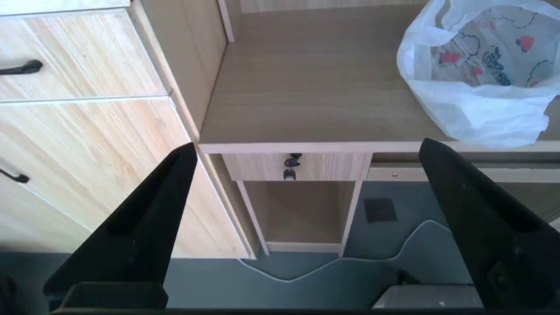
**The spot at (300, 204) — depth? Round it. Tell me briefly.**
It's about 1.02 meters away.

**Could you estimate how far the white shopping bag at (481, 71) is from the camera? Round it. Tell me briefly.**
About 0.57 meters.

**What depth does the camera see the spot at (489, 34) at? Round it. Tell me briefly.**
Looks like 0.57 meters.

**As seen in the photo, which lies farther from the camera: the spot at (367, 290) or the spot at (23, 65)? Tell me briefly.**
The spot at (367, 290) is further.

**How far away does the spot at (335, 250) sit from the point where this was shot? Round it. Tell me briefly.**
1.00 meters from the camera.

**I'd like to know the distance between the spot at (500, 15) and the white shopping bag at (481, 71). Round it. Tell me briefly.**
0.10 meters

**How far does the spot at (500, 15) lie from the point of view of this shot? Round it. Tell me briefly.**
I'd estimate 0.55 meters.

**How far away from the viewer does the spot at (442, 299) sit? Round it. Tell me briefly.**
About 0.80 meters.

